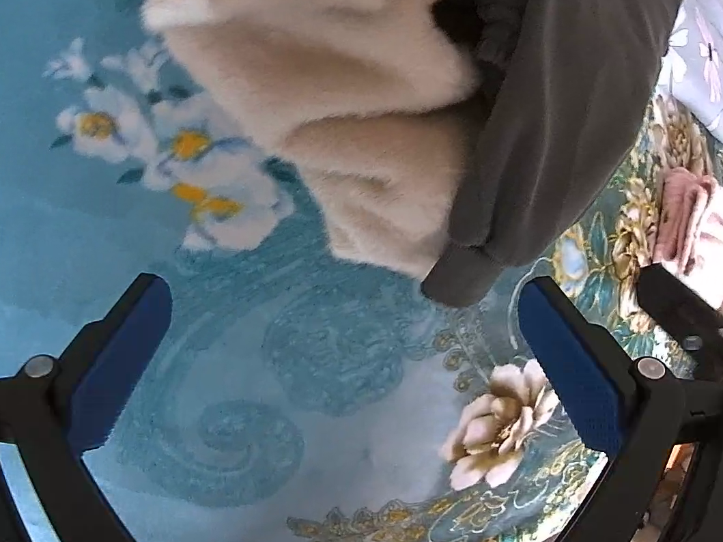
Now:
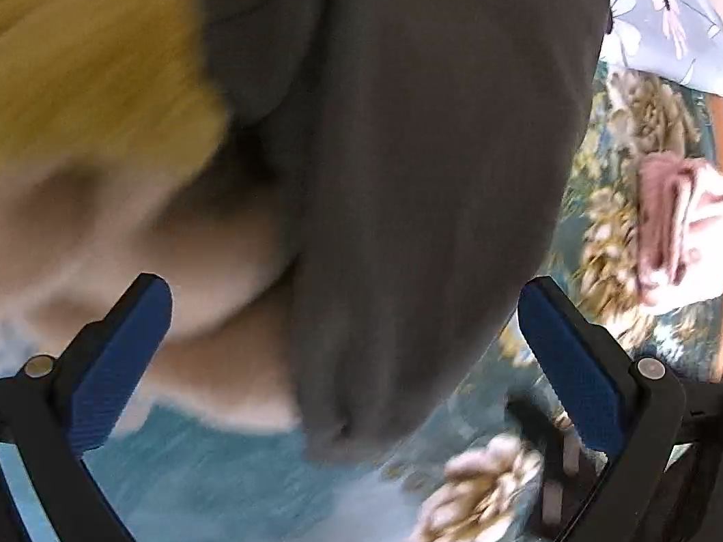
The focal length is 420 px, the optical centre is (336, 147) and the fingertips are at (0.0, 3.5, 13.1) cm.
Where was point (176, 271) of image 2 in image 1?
[428, 44]
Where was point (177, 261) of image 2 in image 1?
[431, 39]
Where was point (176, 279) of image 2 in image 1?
[422, 54]
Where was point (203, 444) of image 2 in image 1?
[314, 276]
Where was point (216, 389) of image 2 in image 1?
[412, 162]
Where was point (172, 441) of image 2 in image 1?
[284, 267]
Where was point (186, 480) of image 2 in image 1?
[278, 318]
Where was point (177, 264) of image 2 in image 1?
[430, 41]
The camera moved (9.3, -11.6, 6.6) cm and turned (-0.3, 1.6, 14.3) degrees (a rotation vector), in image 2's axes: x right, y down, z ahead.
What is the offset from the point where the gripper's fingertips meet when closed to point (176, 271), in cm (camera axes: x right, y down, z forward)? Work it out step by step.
Match in image 1: (428, 44)
Lens distortion: noticeable, but triangulation still works here
Corrected for the turn = (428, 44) rotated by (0.3, -1.6, -14.3) degrees = (388, 24)
Shift in y = 24 - 271 = -247 px
Pixels from centre = 24 - 147 = -123 px
Depth = (focal length × move down - pixels from centre × move ahead) / shift = (420 × (-11.6) - (-123) × 6.6) / (-247) = (-4872 - (-811.8)) / (-247) = -4060.2 / (-247) = 16.4 cm
Right of the camera ≈ -6.8 cm
Down from the camera ≈ 5.2 cm
Offset = (right, down, depth) - fingertips = (-6.8, 5.2, 16.4) - (0.0, 3.5, 13.1) = (-6.8, 1.7, 3.3) cm
Between the fingers? no
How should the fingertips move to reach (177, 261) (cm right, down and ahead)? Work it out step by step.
Match in image 1: (431, 39)
Lens distortion: noticeable, but triangulation still works here
Corrected for the turn = (431, 39) rotated by (0.3, -1.6, -14.3) degrees = (389, 19)
Shift in y = 19 - 261 = -242 px
Pixels from centre = 19 - 147 = -128 px
Depth = (focal length × move down - pixels from centre × move ahead) / shift = (420 × (-11.6) - (-128) × 6.6) / (-242) = (-4872 - (-844.8)) / (-242) = -4027.2 / (-242) = 16.6 cm
Right of the camera ≈ -6.8 cm
Down from the camera ≈ 4.9 cm
Offset = (right, down, depth) - fingertips = (-6.8, 4.9, 16.6) - (0.0, 3.5, 13.1) = (-6.8, 1.4, 3.5) cm
Between the fingers? no
